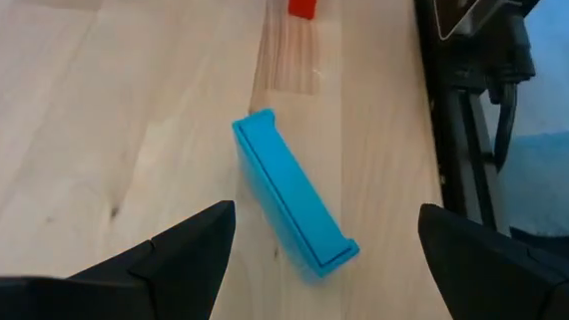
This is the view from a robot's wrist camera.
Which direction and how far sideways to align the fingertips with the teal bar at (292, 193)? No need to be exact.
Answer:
1 centimeter left
